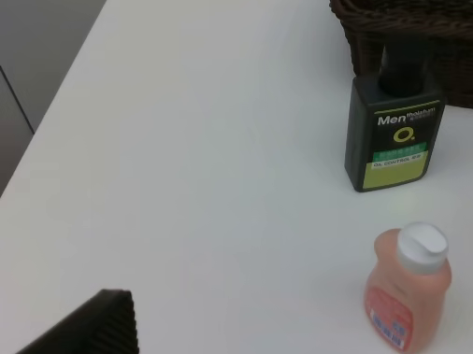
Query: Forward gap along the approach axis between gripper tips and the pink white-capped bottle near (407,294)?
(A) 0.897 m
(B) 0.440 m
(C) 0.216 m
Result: (C)
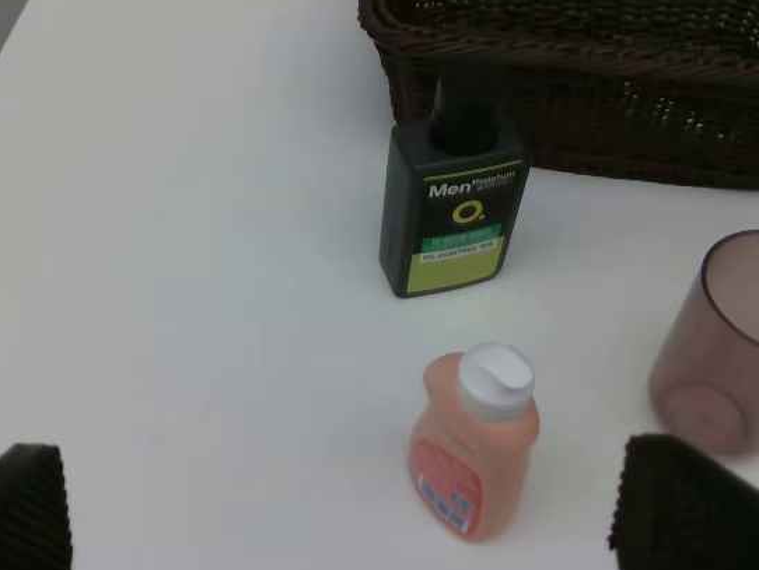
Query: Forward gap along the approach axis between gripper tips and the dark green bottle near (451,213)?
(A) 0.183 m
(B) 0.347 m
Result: (B)
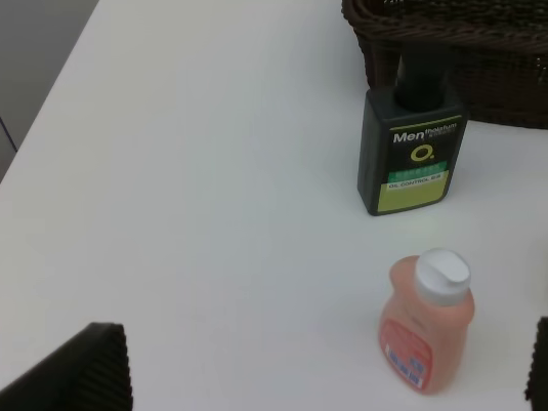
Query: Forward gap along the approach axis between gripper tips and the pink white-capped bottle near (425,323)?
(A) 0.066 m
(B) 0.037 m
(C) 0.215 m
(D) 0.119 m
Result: (C)
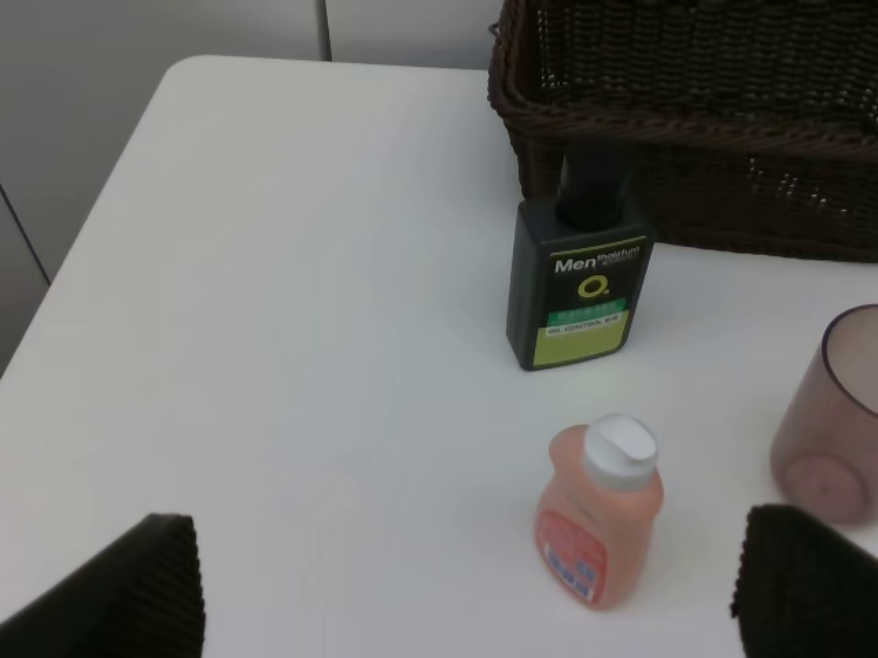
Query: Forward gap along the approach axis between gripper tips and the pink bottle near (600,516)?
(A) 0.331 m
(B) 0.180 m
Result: (B)
